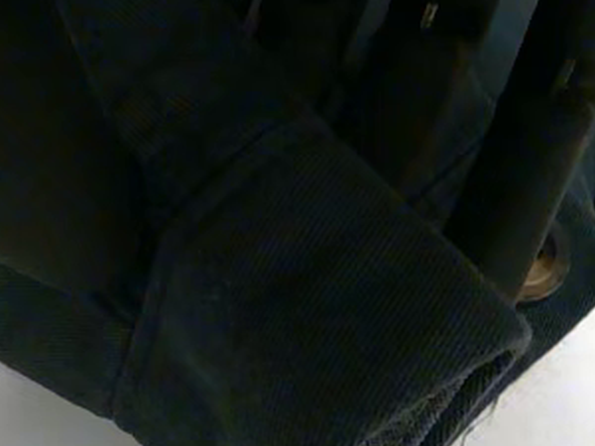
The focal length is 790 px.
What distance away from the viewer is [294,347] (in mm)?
104

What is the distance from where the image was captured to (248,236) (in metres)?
0.107

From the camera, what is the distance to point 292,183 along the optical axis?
4.29 inches

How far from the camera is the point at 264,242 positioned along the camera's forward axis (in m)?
0.107

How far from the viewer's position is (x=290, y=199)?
108mm

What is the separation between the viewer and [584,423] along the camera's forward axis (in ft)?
0.581

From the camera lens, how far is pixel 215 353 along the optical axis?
109 millimetres

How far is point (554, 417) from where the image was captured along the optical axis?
0.574ft

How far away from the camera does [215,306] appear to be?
0.352 feet
